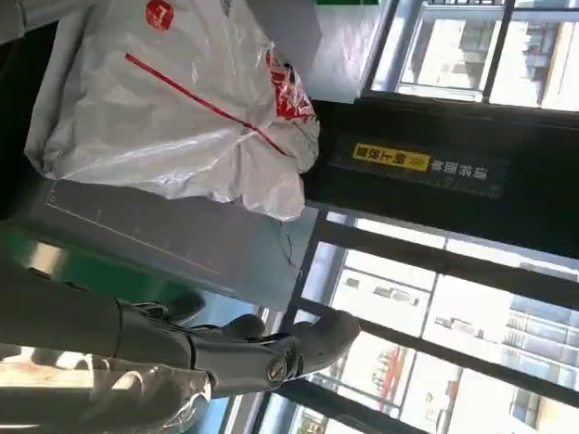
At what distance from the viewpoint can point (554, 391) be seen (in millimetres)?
2873

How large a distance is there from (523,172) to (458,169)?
0.066 metres

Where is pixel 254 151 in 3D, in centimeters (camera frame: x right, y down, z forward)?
(-3.5, -6.5, 40.0)

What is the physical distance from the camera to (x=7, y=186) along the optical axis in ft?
0.833

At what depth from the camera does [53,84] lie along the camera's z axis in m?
0.233

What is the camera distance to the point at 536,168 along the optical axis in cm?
47.4

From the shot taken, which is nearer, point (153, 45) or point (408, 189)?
point (153, 45)

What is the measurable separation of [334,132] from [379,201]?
115mm

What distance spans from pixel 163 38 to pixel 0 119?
0.119 metres

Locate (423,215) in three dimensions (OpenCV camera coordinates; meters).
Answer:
(0.158, -0.002, 0.494)

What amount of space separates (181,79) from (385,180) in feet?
1.019

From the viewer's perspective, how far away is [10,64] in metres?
0.242

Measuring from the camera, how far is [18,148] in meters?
0.255

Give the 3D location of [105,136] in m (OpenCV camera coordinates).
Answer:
(-0.118, -0.051, 0.246)

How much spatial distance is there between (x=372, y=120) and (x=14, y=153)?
420 mm

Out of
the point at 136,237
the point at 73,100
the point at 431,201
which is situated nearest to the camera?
the point at 73,100

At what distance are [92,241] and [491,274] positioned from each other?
3431 millimetres

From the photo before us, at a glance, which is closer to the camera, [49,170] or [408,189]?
[49,170]

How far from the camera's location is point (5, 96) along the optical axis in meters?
0.243

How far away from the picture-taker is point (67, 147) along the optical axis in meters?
0.237

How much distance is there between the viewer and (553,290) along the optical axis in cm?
308.0

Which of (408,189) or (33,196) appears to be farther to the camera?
(408,189)

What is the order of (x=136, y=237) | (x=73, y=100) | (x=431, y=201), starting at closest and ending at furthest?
(x=73, y=100) < (x=136, y=237) < (x=431, y=201)
